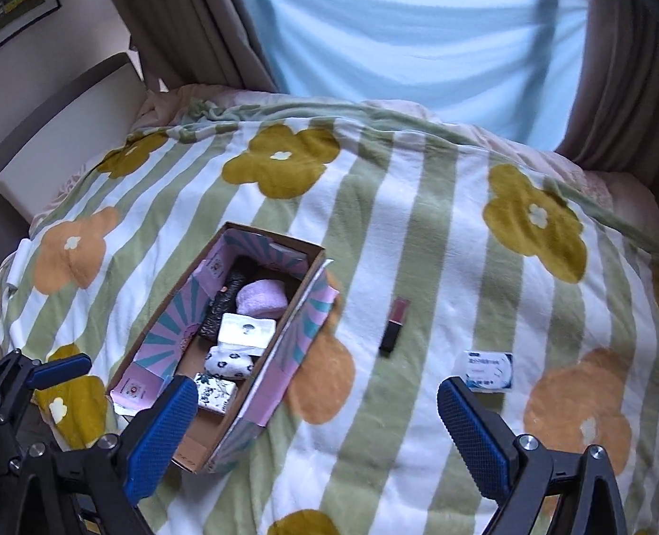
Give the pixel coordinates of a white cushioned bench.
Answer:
(68,131)

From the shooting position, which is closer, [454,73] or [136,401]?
[136,401]

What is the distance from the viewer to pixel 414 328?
38.4cm

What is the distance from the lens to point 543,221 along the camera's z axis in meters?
0.42

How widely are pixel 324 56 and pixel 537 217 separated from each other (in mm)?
880

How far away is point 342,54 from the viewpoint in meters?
0.82

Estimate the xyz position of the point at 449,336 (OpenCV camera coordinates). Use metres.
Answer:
(0.166, 0.092, 0.371)

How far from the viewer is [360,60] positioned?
82.0 centimetres

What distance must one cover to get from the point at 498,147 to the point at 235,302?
64.1 cm

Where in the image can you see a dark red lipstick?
(394, 324)

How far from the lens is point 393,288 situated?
1.368ft

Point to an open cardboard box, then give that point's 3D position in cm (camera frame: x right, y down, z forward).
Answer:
(289, 348), at (-4.7, 9.4, 32.7)

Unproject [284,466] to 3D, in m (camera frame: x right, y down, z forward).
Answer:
(-0.053, 0.242, 0.292)

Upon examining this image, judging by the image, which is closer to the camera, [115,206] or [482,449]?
[482,449]

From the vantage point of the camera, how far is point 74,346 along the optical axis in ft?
1.24

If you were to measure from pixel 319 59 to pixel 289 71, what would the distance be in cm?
12.5

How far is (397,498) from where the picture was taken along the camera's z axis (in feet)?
0.85

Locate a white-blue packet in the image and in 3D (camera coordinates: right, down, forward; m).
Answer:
[489, 370], at (0.206, 0.126, 0.315)

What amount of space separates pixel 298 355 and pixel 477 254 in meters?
0.30

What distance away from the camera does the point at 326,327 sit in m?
0.40
